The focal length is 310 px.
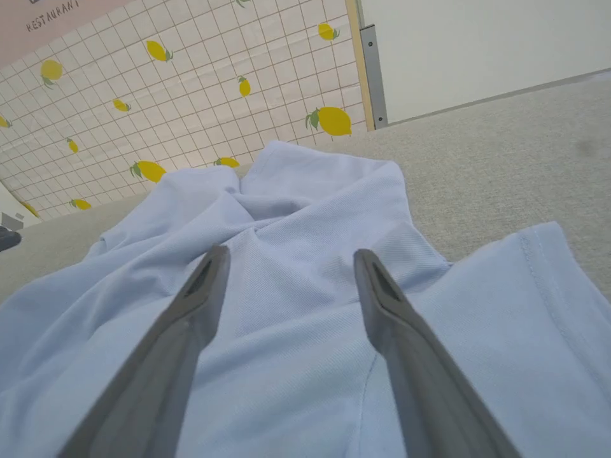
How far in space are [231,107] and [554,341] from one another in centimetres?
85.8

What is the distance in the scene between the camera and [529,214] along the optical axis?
0.199 meters

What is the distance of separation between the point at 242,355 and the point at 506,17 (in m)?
1.082

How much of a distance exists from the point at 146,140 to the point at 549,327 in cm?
101.7

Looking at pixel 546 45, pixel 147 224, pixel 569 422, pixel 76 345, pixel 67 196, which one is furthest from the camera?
pixel 67 196

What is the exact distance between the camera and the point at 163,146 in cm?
92.2

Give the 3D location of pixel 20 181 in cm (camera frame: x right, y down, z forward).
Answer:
(-101.9, -17.0, 101.4)

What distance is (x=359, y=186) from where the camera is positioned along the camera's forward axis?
234 millimetres

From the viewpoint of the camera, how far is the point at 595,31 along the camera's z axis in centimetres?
85.2

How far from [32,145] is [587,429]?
132.5 cm

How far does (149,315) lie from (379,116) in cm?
96.4

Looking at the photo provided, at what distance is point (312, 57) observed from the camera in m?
0.760

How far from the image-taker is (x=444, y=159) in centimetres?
27.4

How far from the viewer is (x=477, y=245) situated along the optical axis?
19.0cm

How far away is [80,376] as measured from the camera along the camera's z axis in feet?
0.576

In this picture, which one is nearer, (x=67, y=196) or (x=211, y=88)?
(x=211, y=88)

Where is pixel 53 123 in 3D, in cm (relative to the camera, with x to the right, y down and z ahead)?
(-76.8, -32.3, 87.7)

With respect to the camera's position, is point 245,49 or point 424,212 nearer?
point 424,212

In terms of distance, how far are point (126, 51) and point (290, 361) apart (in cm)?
91.6

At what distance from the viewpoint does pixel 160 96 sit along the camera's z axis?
2.704 ft

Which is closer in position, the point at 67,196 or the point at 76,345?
the point at 76,345

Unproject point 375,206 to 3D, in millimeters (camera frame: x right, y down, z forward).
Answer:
(50, -16, 228)

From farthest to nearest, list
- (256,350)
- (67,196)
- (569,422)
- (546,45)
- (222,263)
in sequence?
1. (67,196)
2. (546,45)
3. (256,350)
4. (569,422)
5. (222,263)
